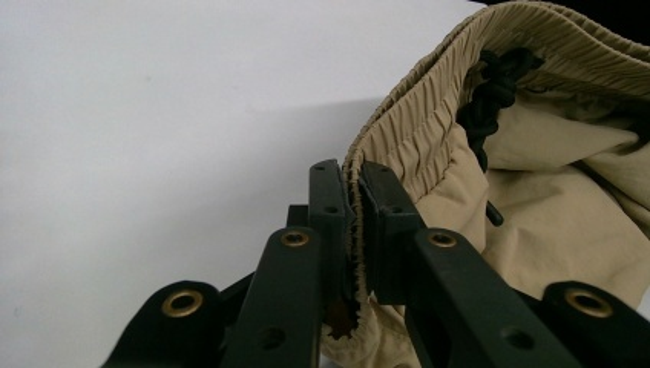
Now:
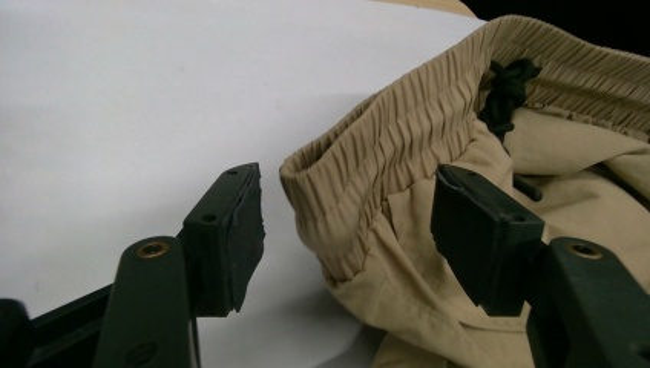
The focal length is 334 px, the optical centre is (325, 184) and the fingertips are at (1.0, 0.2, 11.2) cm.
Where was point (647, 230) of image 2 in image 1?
[609, 223]
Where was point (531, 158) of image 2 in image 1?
[509, 159]
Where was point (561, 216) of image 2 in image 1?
[529, 217]
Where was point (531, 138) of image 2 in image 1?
[514, 136]
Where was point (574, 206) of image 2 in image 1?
[541, 203]
